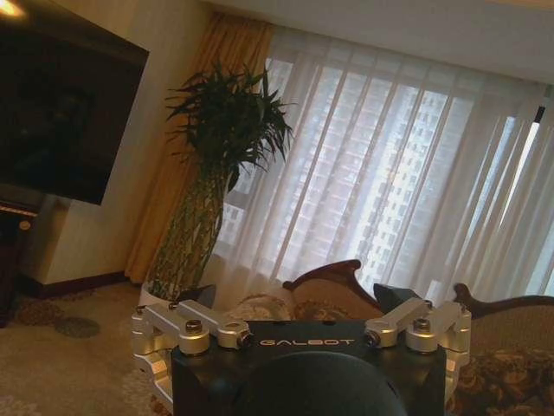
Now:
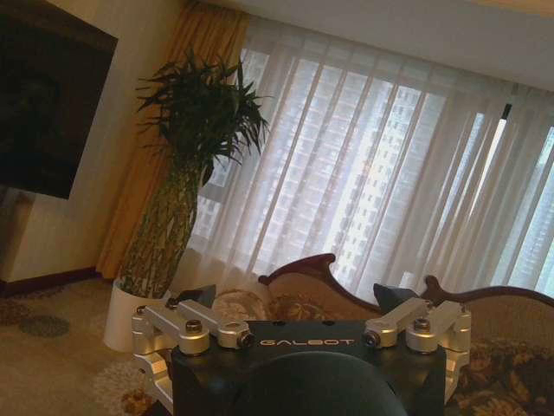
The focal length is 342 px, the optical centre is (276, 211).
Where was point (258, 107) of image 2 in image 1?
[283, 114]
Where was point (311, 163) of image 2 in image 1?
[334, 171]
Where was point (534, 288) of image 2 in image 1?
out of view
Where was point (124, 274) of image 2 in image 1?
[152, 278]
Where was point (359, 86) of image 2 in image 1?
[383, 92]
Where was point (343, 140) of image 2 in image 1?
[366, 148]
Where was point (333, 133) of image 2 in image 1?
[357, 141]
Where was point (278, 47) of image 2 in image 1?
[302, 56]
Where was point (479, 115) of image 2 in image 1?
[509, 119]
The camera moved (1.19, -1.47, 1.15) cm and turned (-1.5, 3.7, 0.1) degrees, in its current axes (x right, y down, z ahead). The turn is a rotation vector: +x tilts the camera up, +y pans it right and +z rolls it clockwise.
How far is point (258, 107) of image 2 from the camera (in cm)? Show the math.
In image 1: (283, 114)
Lens distortion: small
With the camera's turn undone = (283, 114) rotated by (1.5, -3.7, -0.1) degrees = (261, 104)
Shift in x = 261 - 258 = 3 px, too small to triangulate
Estimated depth ≈ 194.2 cm
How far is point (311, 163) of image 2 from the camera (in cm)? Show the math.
In image 1: (334, 171)
Lens distortion: small
With the camera's turn undone = (334, 171) rotated by (1.5, -3.7, -0.1) degrees = (312, 162)
Shift in x = 312 - 311 = 1 px, too small to triangulate
Estimated depth ≈ 249.9 cm
